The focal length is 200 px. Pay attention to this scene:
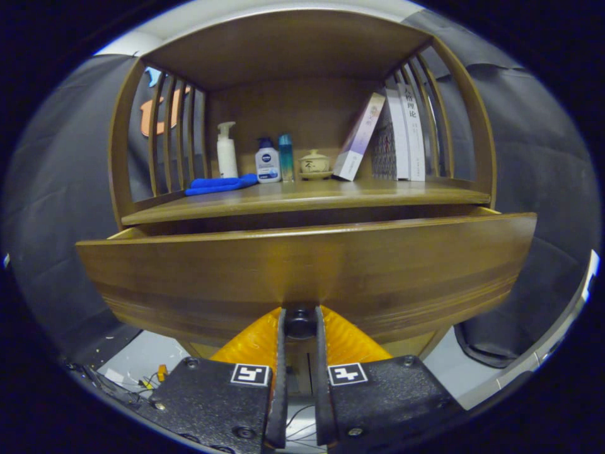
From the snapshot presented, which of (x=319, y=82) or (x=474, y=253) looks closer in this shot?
(x=474, y=253)

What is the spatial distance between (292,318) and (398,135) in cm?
41.8

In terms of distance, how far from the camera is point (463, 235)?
0.12 m

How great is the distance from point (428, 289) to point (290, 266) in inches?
4.48

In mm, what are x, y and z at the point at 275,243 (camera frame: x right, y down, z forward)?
(-17, 12, 125)

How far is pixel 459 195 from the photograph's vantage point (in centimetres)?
20.5

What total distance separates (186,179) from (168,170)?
80 millimetres

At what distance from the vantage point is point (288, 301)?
0.449 feet

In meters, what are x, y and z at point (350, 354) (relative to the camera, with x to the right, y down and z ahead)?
(0.024, 0.074, 0.081)

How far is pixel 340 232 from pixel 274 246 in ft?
0.14

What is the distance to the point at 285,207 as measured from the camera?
8.13 inches

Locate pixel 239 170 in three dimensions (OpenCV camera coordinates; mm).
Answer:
(-181, -186, 541)

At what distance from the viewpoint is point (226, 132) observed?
0.44m

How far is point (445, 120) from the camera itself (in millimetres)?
246

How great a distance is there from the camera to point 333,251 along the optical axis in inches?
4.95

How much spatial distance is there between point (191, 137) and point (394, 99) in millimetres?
496

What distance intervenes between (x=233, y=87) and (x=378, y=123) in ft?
1.44

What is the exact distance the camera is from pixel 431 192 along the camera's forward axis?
0.22m

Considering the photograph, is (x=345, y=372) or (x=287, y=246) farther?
(x=287, y=246)

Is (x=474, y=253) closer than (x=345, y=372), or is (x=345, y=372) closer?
(x=345, y=372)

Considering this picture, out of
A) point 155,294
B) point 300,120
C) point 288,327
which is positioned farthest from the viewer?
point 300,120

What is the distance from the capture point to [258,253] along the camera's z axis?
4.99 inches

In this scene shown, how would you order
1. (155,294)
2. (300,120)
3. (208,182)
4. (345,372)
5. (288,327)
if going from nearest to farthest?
1. (345,372)
2. (288,327)
3. (155,294)
4. (208,182)
5. (300,120)
